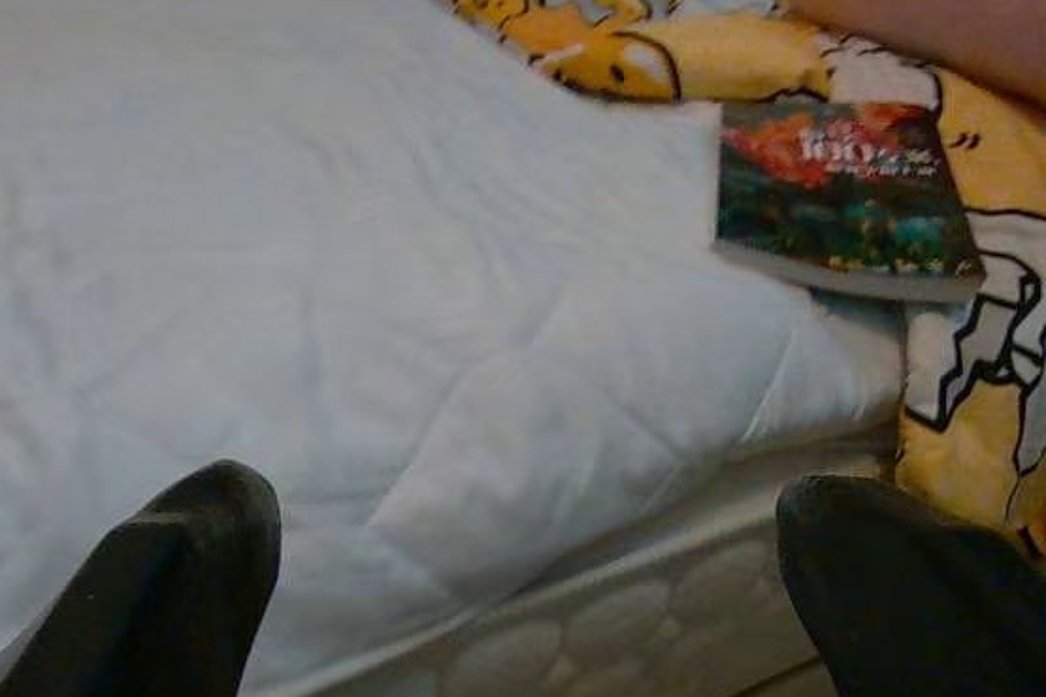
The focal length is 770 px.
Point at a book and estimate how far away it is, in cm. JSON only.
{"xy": [843, 172], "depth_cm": 49.4}
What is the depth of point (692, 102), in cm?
58.9
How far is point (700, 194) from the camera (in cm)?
48.3
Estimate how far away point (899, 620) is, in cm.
7.7
